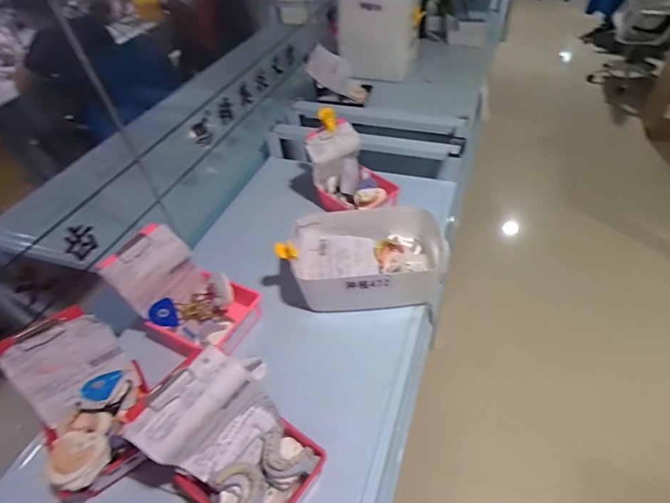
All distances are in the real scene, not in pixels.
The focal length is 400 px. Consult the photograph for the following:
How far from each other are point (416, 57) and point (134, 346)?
1.490m

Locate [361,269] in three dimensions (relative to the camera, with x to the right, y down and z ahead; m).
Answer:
(0.060, 0.038, 0.874)

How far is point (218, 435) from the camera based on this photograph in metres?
0.610

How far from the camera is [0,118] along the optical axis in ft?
7.434

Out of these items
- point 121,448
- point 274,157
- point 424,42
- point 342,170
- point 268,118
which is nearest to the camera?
point 121,448

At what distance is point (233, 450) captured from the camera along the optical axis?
619 mm

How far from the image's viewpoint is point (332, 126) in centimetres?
103.5

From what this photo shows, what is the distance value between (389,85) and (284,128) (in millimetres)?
516

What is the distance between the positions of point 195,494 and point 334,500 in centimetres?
20.9

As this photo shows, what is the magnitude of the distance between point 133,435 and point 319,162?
723mm

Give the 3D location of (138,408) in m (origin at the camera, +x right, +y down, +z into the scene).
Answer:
(-0.261, 0.210, 0.559)

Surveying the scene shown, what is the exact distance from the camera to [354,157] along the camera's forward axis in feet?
3.576

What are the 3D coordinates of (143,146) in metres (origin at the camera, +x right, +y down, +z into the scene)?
(-0.405, -0.225, 0.904)

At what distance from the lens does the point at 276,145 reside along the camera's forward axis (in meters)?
1.319

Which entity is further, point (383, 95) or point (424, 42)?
point (424, 42)

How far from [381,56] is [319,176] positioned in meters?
0.847

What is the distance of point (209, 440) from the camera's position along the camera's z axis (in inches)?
23.70

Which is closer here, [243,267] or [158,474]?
[158,474]

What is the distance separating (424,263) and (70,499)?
2.465 feet

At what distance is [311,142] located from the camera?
1027 mm

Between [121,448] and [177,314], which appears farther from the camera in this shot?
[177,314]

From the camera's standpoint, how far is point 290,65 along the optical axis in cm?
142.9

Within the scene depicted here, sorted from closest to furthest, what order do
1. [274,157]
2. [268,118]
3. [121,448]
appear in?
[121,448], [274,157], [268,118]
